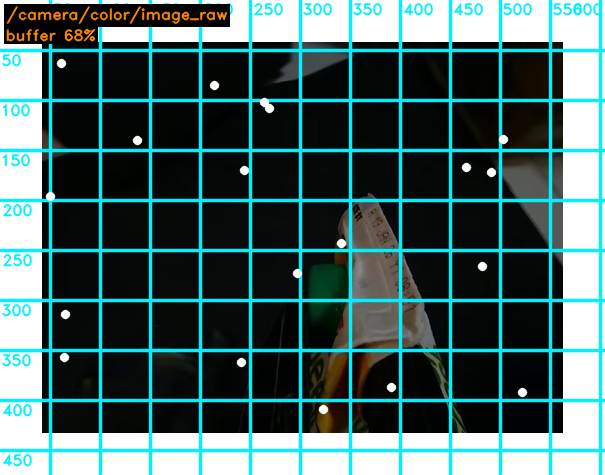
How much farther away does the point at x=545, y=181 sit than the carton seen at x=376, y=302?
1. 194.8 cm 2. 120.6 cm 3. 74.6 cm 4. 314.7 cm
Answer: 3.
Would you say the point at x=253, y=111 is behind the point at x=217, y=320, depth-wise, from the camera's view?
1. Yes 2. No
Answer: 1.
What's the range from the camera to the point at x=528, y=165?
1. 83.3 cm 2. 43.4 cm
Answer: 1.
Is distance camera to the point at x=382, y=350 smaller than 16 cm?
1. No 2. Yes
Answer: 2.
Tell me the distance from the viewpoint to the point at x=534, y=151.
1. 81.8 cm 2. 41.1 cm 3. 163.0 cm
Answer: 1.
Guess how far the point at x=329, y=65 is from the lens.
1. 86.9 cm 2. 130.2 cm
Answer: 1.
